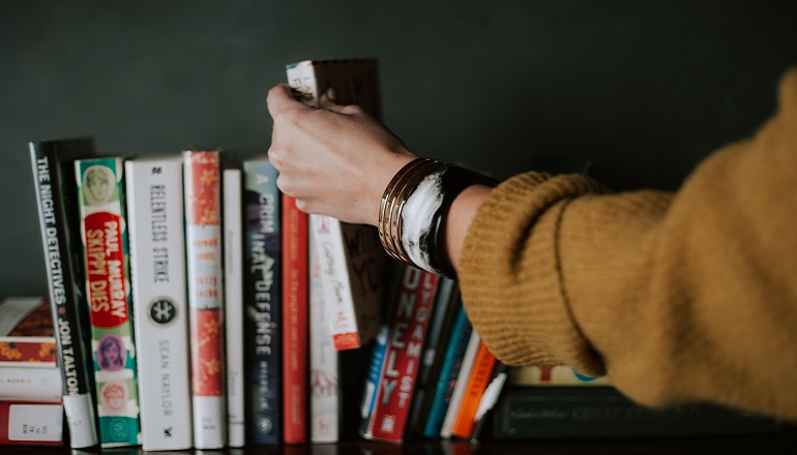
Set the gripper width for the red book spine at pixel [206, 296]: how wide is it?
A: 2.5 cm B: 3.5 cm
A: 2.5 cm
Set the gripper width for the blue book spine at pixel [262, 301]: how wide is it?
A: 2.7 cm B: 1.4 cm
A: 2.7 cm
Set the gripper width for the white book spine at pixel [160, 300]: how wide is it?
A: 3.9 cm B: 16.3 cm C: 8.0 cm D: 33.4 cm
A: 3.9 cm
What is the true length of the blue book spine at pixel [262, 301], not its size in pixels?
A: 21.7 cm B: 47.3 cm
A: 21.7 cm
Estimate the physical length of the paperback book at pixel [66, 277] from the picture.
A: 48.1 cm B: 23.1 cm
B: 23.1 cm
